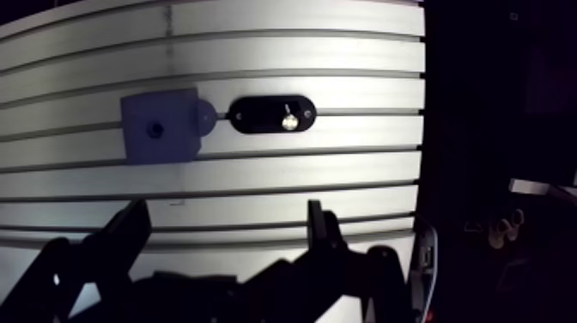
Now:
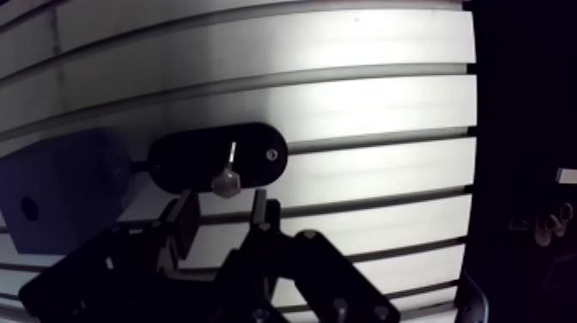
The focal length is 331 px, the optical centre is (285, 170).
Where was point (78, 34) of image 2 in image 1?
[188, 26]
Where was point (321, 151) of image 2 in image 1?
[333, 115]
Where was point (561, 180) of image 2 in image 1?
[513, 189]
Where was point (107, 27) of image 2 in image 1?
[211, 26]
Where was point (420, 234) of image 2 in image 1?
[389, 173]
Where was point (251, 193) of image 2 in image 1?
[290, 137]
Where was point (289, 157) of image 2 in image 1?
[316, 117]
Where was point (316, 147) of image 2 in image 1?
[330, 113]
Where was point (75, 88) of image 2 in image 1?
[180, 61]
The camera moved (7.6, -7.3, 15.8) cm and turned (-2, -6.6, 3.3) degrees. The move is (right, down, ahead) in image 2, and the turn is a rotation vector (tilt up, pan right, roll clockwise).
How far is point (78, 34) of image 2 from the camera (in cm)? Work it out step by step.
Same point in image 1: (188, 26)
Lens distortion: too large to triangulate
Estimated depth ~ 20.4 cm
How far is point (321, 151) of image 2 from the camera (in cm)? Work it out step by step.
Same point in image 1: (333, 115)
Lens distortion: small
Corrected for the turn = (333, 115) rotated by (2, 6.6, -3.3) degrees = (369, 98)
Parallax in y = 98 - 151 = -53 px
Pixels from centre = 98 - 170 = -72 px
Depth = (focal length * move down - pixels from centre * move ahead) / parallax = (331 * (-7.3) - (-72) * 15.8) / (-53) = (-2416.3 - (-1137.6)) / (-53) = -1278.7 / (-53) = 24.1 cm
